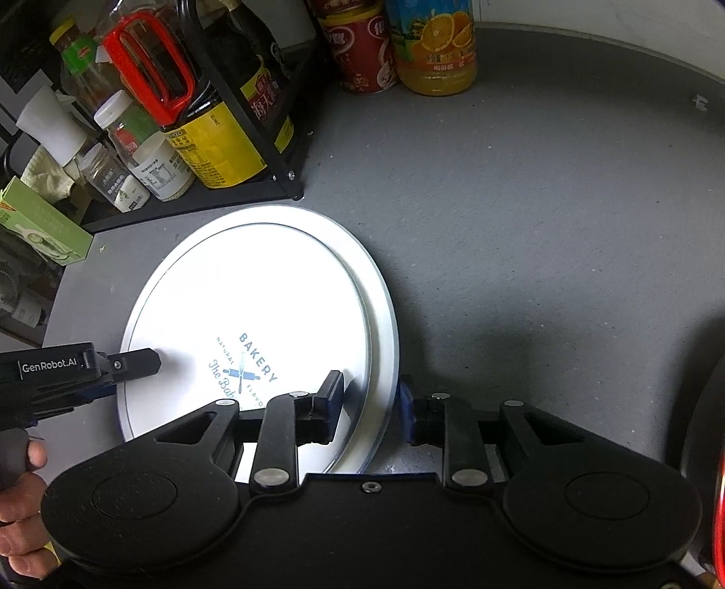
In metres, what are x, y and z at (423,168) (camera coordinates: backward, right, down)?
(-0.245, 0.039, -0.099)

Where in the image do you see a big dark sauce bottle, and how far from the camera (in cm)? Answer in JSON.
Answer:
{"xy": [217, 135], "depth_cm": 20.2}

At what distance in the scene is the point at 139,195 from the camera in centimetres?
30.0

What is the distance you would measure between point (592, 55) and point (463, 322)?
1.114ft

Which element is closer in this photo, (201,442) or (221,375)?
(201,442)

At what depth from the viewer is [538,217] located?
0.208 metres

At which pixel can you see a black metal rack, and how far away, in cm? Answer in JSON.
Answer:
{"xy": [253, 190], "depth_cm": 25.3}

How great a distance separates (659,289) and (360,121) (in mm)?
285

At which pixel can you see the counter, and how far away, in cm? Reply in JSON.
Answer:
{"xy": [521, 226], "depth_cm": 20.8}

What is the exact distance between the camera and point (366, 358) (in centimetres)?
14.0

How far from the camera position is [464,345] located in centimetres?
18.8

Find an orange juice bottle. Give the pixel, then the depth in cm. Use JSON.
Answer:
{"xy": [435, 45], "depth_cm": 22.2}

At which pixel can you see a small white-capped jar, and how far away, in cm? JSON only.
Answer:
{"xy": [153, 167], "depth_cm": 25.2}

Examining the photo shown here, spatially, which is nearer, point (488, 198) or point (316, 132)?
point (488, 198)

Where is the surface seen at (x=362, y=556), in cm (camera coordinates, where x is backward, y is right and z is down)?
(-3.8, -0.1, 3.8)

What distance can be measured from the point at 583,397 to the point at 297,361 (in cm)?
16.1

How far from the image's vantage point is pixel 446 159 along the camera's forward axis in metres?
0.243

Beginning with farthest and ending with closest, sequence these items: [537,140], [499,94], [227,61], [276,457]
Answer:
[499,94] → [537,140] → [227,61] → [276,457]

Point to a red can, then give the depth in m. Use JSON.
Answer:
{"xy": [362, 49], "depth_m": 0.249}

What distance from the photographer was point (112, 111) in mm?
190

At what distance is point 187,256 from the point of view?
0.185m

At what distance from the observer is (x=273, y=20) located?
0.264m
